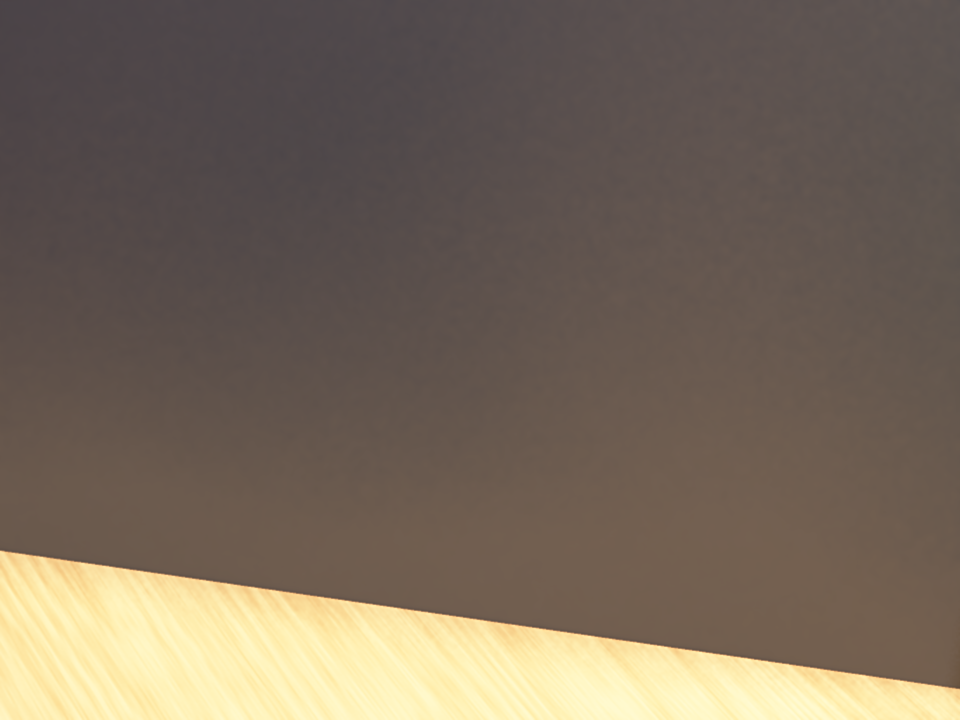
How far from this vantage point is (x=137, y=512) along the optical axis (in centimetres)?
50.9

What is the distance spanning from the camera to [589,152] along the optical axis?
41.9cm

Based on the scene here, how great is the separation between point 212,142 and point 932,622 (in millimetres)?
204

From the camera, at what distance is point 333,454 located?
0.484 meters

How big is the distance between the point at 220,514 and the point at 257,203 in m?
0.096

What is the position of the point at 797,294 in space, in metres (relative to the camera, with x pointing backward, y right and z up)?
(-0.430, 0.069, 0.014)

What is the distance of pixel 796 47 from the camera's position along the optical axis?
39.6 cm

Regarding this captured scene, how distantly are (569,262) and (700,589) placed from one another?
0.097 meters

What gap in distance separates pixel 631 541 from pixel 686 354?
5.8cm

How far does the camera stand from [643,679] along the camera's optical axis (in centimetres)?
49.0

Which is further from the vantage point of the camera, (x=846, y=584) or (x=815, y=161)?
(x=846, y=584)

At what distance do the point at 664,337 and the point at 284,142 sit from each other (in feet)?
0.310

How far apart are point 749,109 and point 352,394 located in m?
0.123

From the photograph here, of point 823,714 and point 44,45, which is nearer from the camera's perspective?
point 44,45

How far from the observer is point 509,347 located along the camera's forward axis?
0.454 metres

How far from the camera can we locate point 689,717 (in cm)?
47.9

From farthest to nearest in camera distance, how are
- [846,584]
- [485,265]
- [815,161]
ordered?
[846,584], [485,265], [815,161]

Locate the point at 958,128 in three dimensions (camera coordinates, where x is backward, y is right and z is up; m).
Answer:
(-0.399, 0.096, 0.046)

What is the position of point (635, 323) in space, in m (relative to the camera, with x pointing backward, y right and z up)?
(-0.443, 0.035, 0.008)

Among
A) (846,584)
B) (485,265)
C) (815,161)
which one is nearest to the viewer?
(815,161)

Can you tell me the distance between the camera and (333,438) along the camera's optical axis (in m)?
0.481

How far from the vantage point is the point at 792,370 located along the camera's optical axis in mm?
441
